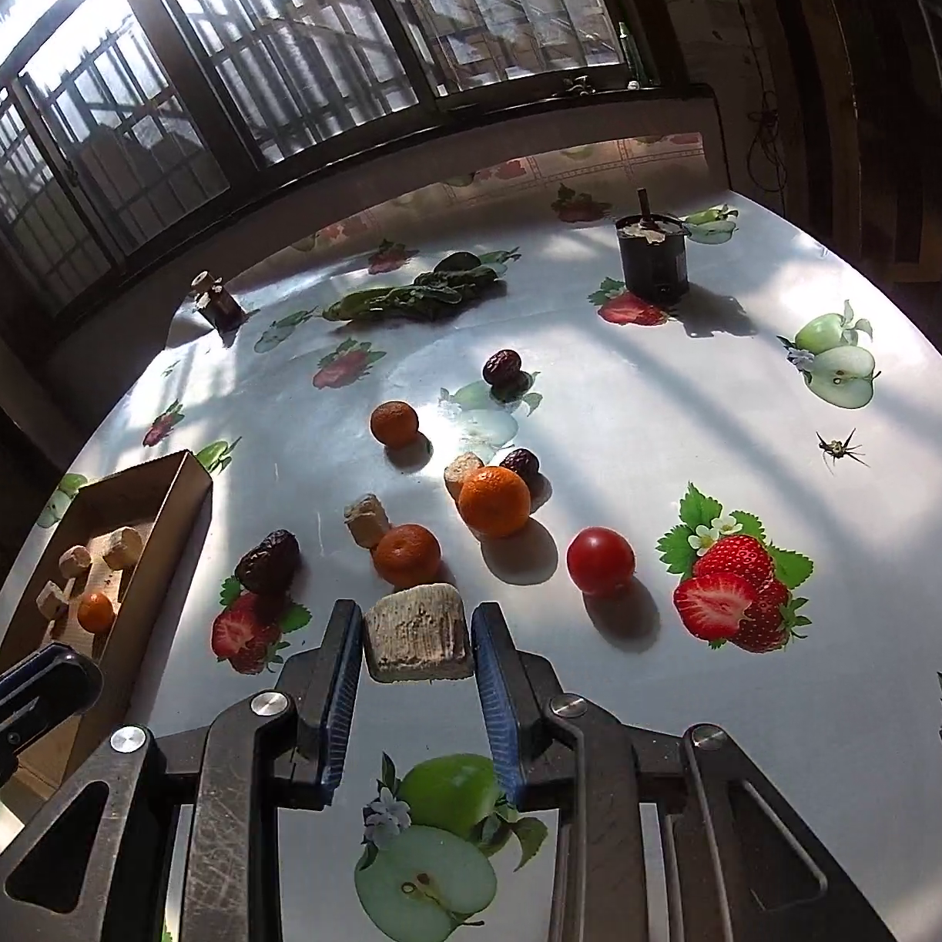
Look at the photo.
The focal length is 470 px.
Verify: width of the orange at (494, 503) > 9 cm?
(a) Yes (b) No
b
Given the orange at (494, 503) and the beige chunk at (417, 628), return the one closer to the camera.
(a) the orange (b) the beige chunk
b
Please work out how wide the beige chunk at (417, 628) is.
(a) 2.4 cm (b) 3.6 cm
a
Depth to the box, please.
(a) 22.4 cm (b) 32.2 cm (c) 66.8 cm (d) 46.4 cm
b
